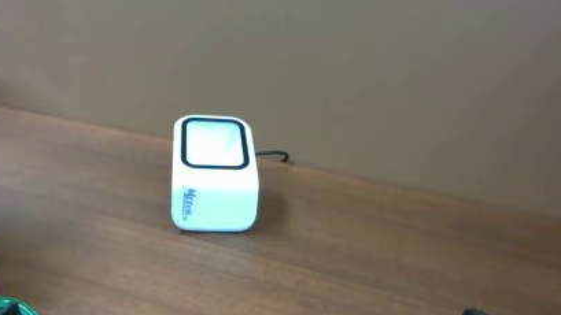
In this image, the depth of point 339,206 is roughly 554 mm.
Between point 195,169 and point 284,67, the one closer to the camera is point 195,169.
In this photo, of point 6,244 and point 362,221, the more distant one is point 362,221.
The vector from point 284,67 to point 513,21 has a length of 270 mm.
